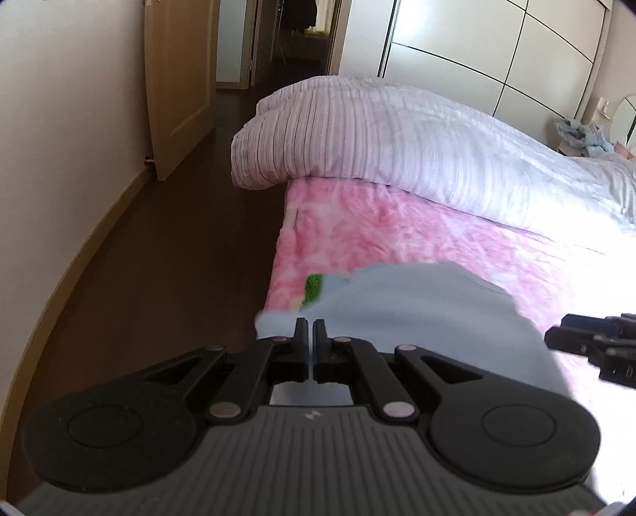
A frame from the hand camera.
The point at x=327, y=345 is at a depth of 11.0 centimetres.
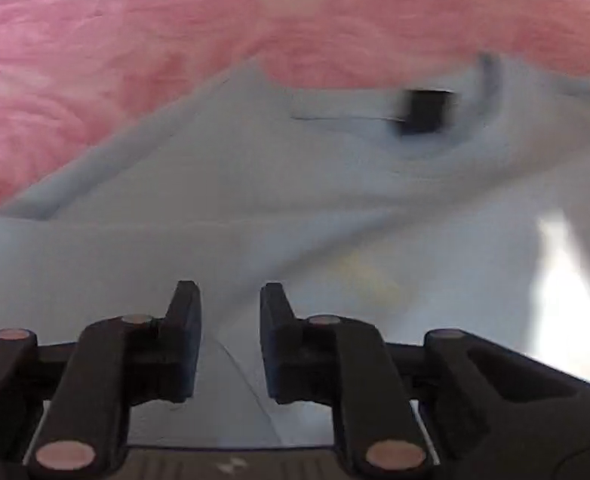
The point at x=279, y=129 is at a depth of 26.7 centimetres.
